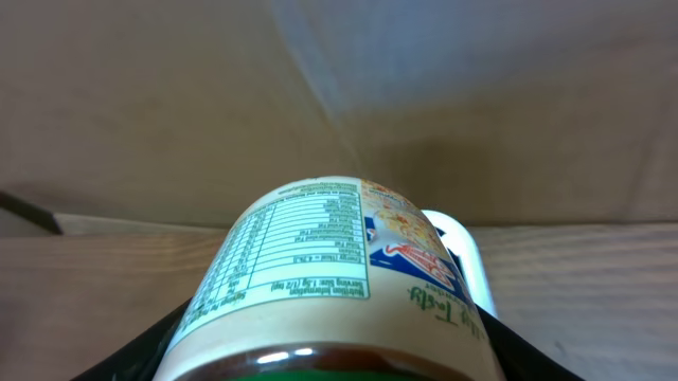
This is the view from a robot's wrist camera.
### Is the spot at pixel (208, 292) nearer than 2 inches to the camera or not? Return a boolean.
False

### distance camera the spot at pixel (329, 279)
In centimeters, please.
6.4 centimeters

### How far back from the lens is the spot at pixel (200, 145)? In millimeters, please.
236 millimeters

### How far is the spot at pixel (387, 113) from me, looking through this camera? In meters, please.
0.172 meters

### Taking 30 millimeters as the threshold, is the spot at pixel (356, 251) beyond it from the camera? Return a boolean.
True

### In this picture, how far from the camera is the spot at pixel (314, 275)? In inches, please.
2.5 inches

